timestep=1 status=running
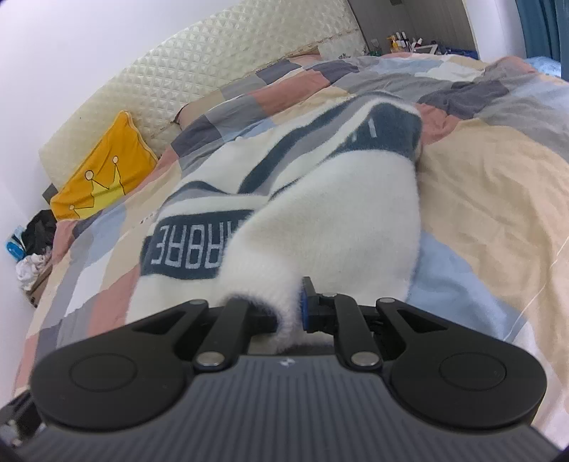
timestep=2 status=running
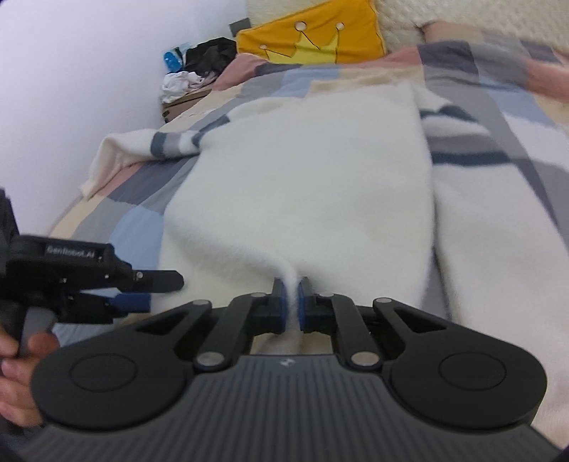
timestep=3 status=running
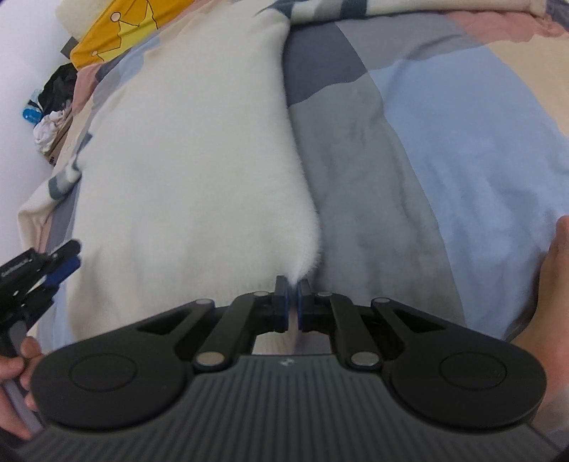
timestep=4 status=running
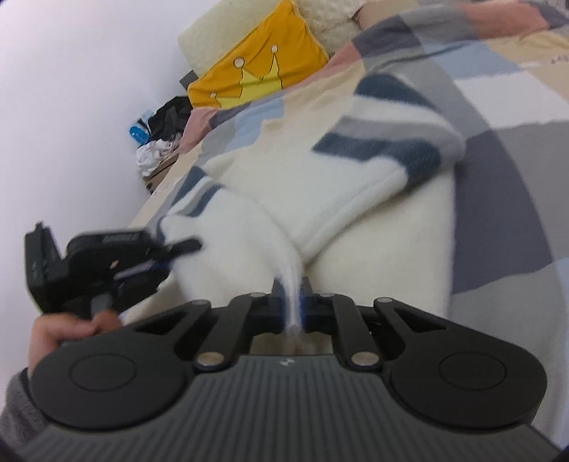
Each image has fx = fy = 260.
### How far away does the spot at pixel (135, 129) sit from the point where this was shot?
approximately 126.4 centimeters

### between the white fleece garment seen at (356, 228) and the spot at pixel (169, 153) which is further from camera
the spot at pixel (169, 153)

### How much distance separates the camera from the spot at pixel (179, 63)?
approximately 117.9 centimeters

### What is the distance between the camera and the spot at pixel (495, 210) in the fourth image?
approximately 16.8 centimeters

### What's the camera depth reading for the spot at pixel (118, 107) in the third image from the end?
approximately 100.2 centimeters

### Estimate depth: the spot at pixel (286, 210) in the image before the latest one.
approximately 15.9 centimeters

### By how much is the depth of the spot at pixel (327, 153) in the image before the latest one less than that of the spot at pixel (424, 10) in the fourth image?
27.1 centimeters

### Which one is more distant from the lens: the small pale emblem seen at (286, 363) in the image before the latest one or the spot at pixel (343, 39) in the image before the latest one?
the spot at pixel (343, 39) in the image before the latest one

